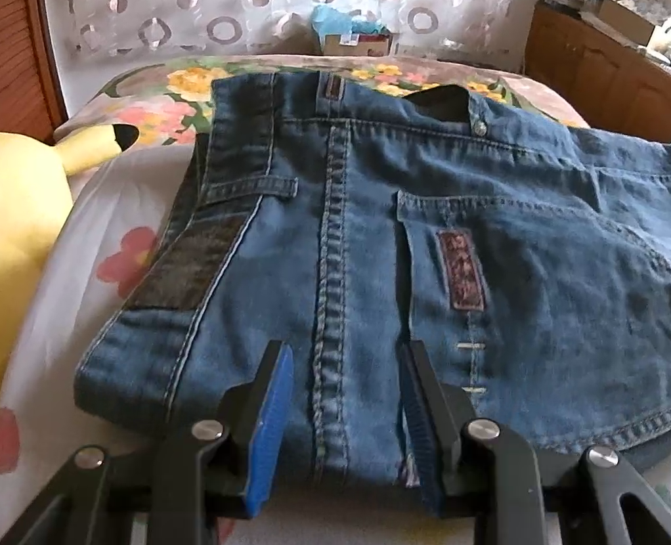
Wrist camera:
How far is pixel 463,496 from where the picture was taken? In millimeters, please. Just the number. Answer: 64
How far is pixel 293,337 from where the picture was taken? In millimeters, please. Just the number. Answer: 150
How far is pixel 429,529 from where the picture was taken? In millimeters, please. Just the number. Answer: 123
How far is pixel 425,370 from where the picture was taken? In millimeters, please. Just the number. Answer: 99
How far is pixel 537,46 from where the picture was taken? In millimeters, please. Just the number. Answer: 1692
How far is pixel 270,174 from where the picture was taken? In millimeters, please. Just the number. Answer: 216
